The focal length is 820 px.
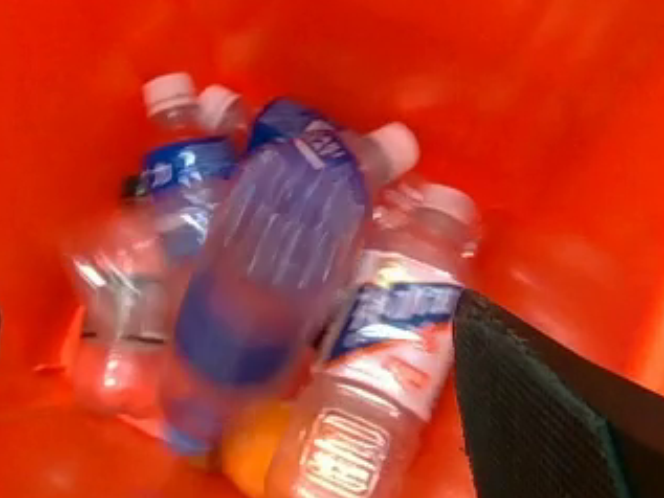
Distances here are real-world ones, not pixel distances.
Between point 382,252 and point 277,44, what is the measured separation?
0.430ft

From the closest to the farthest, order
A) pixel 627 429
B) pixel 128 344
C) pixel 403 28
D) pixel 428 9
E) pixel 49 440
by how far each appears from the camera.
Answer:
1. pixel 627 429
2. pixel 428 9
3. pixel 403 28
4. pixel 49 440
5. pixel 128 344

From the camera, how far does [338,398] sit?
0.406 metres

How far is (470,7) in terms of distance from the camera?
332 mm

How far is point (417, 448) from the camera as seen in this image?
410mm

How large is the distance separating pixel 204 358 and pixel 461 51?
0.183 meters

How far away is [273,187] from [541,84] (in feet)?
0.430

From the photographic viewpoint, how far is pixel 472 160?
18.06 inches

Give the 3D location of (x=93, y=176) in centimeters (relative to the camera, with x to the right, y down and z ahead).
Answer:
(-13.9, -4.2, 46.7)

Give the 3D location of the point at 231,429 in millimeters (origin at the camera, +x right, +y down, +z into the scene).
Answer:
(-50, 90, 408)

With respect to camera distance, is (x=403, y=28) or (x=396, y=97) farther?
(x=396, y=97)

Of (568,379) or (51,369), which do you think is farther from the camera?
(51,369)

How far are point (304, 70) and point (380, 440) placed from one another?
0.212 metres

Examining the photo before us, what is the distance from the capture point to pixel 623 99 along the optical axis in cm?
29.5

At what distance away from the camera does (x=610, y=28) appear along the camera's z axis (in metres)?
0.289

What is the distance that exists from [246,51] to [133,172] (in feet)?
0.334

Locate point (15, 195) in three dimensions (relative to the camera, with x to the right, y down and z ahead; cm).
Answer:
(-16.3, -2.7, 40.9)

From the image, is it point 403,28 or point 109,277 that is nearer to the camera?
point 403,28

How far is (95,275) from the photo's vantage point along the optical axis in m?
0.449

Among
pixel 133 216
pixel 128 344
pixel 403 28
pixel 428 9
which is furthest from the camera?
pixel 133 216

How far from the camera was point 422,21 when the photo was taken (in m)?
0.363

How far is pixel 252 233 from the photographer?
1.272ft

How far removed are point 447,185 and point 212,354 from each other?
179 mm
